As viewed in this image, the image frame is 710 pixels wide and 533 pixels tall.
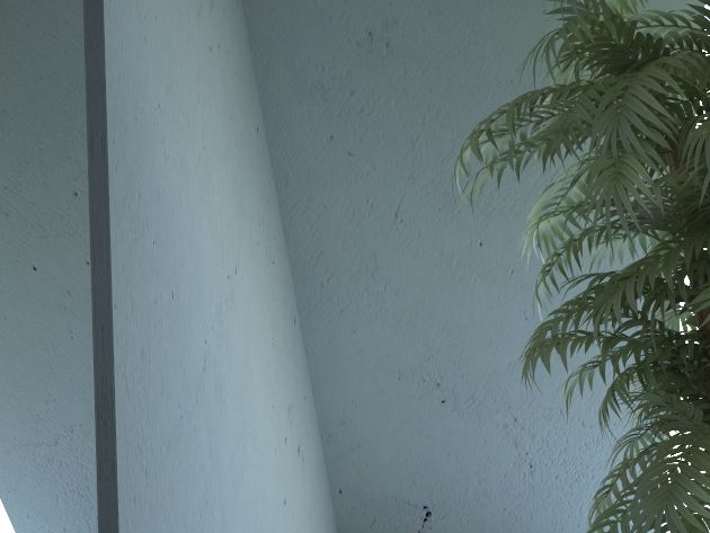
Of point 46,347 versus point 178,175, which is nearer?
point 46,347

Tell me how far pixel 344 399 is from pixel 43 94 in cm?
190

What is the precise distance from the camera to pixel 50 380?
1.37 m

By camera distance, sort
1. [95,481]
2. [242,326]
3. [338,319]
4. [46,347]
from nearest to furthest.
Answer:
[46,347] < [95,481] < [242,326] < [338,319]

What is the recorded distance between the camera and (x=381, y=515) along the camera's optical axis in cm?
341

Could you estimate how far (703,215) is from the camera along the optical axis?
172cm

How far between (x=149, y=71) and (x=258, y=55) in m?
0.80

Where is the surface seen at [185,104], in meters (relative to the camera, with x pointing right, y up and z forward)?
(-0.33, 0.31, 1.98)

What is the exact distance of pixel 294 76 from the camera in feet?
8.46

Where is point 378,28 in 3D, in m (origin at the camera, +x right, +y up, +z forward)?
(0.06, 0.59, 2.49)

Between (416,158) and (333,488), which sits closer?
(416,158)

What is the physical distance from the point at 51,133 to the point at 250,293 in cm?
105

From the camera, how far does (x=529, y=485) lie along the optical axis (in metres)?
3.28

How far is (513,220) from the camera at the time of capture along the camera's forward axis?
108 inches

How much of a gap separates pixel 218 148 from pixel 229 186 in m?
0.11

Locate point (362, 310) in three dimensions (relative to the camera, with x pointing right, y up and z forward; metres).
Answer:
(0.02, -0.13, 2.95)

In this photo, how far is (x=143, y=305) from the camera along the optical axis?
1691 mm

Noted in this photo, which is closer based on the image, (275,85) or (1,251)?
(1,251)

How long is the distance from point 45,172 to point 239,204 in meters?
0.98

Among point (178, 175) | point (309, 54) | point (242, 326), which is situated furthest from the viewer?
point (309, 54)

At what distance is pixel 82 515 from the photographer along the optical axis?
1.44 m

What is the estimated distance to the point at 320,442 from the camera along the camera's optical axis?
3239 mm

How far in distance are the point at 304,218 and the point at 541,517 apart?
138cm
